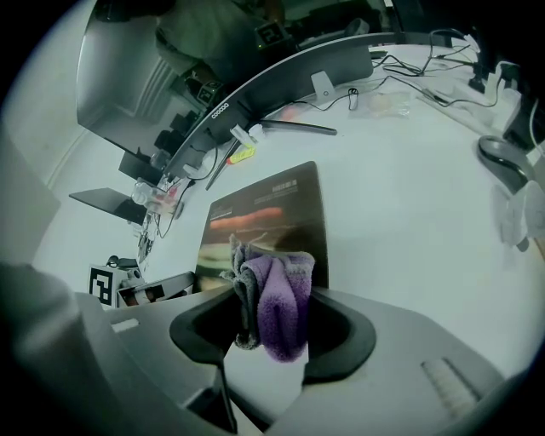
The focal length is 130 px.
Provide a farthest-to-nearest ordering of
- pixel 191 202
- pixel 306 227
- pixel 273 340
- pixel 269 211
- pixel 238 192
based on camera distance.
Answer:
pixel 191 202 → pixel 238 192 → pixel 269 211 → pixel 306 227 → pixel 273 340

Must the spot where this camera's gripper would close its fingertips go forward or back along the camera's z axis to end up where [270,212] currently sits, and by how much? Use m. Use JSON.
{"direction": "forward", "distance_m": 0.064}

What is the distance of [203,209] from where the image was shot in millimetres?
301

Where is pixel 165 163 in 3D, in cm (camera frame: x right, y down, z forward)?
(-39.2, -21.0, 37.0)

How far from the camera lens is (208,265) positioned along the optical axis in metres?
0.20

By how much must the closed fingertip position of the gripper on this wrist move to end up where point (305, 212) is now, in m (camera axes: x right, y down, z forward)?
(0.044, -0.062, 0.035)

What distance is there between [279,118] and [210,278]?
345 mm

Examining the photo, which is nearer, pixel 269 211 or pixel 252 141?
pixel 269 211

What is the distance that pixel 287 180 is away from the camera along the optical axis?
17.5 centimetres

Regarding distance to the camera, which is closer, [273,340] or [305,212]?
[273,340]

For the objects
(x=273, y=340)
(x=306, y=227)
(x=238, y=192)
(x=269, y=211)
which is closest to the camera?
(x=273, y=340)

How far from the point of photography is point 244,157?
273 mm

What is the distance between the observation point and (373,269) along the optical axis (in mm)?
87

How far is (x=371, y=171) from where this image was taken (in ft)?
0.38

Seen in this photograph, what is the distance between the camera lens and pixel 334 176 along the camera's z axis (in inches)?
5.46

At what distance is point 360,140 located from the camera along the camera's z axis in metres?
0.13

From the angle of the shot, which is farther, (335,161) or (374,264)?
(335,161)

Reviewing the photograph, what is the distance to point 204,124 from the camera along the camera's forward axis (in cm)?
21.0

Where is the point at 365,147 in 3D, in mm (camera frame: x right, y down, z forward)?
(115, -89, 126)

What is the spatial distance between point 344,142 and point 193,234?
1.159ft

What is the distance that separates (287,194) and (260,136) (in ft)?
0.60

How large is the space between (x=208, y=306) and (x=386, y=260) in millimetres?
134

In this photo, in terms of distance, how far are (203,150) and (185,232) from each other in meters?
0.26

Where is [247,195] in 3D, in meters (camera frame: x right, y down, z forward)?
(-0.043, -0.042, 0.213)

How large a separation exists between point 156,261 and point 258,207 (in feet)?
1.97

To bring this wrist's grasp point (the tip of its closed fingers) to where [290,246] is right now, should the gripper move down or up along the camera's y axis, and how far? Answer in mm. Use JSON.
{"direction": "up", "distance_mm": 25}

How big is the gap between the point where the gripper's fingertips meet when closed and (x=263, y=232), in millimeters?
68
